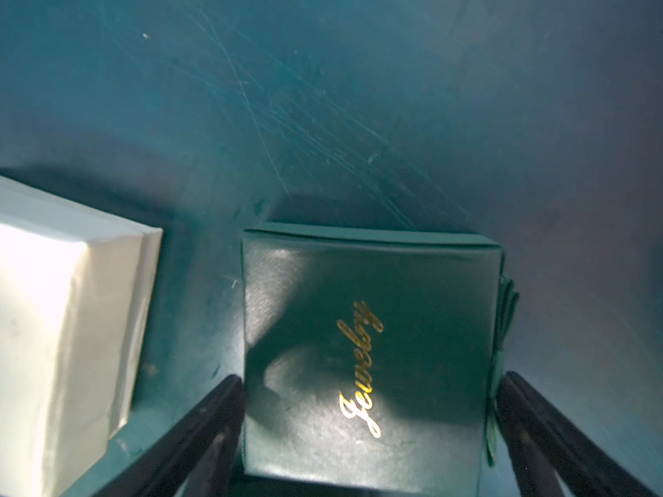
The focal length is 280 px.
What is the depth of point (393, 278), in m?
0.079
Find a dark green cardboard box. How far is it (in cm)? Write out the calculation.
Position in the image: (371, 309)
Opposite edges: (246, 353), (491, 366)
Span in pixels = √((491 - 246)² + (366 - 353)²) = 245 px
Real span ≈ 7.2 cm
Distance = focal length × real span / span in pixels = 280 × 7.2 / 245 = 8.2 cm
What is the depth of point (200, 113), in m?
0.107
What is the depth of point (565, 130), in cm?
9.9
